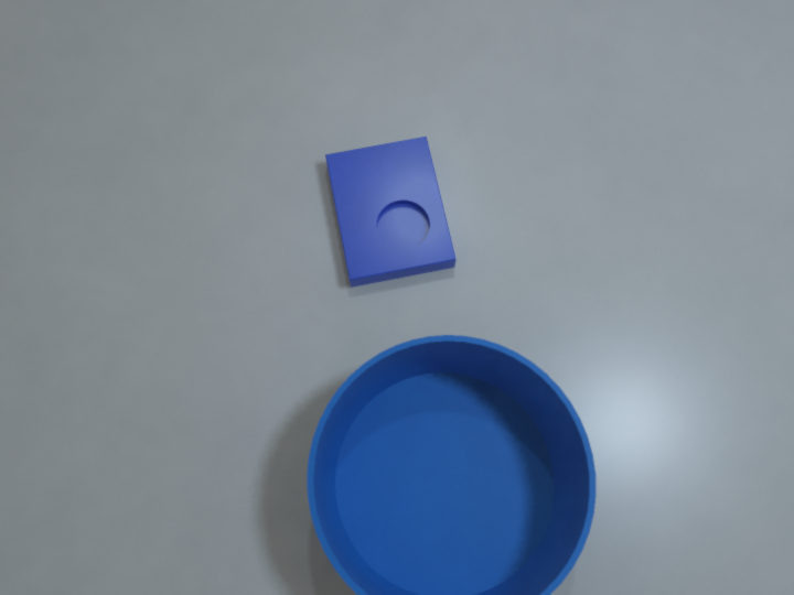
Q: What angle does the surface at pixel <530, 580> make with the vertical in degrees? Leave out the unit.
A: 7
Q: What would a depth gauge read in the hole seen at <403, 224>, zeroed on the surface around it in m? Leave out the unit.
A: 0.004
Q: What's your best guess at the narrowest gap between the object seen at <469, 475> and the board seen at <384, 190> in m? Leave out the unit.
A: 0.042
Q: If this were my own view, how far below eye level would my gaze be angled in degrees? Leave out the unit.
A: 73
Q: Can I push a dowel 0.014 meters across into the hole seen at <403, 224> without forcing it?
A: Yes
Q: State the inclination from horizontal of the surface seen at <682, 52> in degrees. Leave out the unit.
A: 0
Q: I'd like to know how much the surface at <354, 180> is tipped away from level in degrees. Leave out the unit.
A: 0
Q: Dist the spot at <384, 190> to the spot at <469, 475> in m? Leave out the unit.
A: 0.133
